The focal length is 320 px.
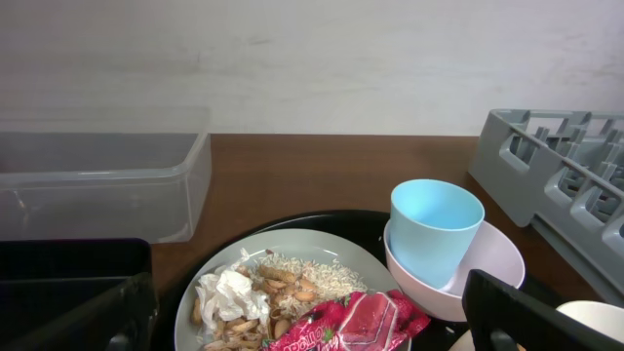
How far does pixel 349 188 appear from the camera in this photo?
1.514 ft

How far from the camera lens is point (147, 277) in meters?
0.09

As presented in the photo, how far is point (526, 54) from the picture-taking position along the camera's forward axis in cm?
57.7

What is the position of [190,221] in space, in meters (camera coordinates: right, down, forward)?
(-0.132, 0.049, 0.342)

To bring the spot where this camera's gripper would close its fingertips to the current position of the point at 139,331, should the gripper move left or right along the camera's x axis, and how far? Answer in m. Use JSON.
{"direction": "left", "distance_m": 0.047}

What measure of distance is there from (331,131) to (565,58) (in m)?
0.46

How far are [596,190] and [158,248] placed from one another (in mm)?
453

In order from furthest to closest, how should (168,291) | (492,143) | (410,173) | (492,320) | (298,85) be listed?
(298,85), (410,173), (492,143), (168,291), (492,320)

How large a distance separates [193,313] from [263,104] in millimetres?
416

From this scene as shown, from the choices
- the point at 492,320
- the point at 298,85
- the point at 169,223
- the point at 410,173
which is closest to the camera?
the point at 492,320

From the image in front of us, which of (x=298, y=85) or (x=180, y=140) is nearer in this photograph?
(x=180, y=140)

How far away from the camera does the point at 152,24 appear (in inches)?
20.32

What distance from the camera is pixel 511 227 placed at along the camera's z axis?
39.5cm

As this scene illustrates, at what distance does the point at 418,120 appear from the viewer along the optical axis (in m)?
0.63

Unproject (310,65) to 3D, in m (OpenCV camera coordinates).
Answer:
(-0.004, -0.197, 0.566)

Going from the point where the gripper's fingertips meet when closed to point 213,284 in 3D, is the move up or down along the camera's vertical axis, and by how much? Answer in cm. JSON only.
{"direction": "down", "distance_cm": 5.7}

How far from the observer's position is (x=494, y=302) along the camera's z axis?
0.262 feet

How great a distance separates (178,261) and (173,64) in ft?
1.24

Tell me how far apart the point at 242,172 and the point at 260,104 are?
0.546 feet

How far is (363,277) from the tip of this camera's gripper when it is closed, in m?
0.23

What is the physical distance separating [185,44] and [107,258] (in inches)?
15.24

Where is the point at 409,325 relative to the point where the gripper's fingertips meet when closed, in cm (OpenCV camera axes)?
(7.3, 7.8, 14.2)

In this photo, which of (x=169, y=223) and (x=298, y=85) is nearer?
(x=169, y=223)

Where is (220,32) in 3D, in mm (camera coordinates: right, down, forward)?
(-155, -241, 530)

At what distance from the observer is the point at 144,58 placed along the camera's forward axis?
0.54m

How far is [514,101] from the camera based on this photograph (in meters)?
0.62

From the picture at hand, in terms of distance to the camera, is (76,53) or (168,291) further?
(76,53)
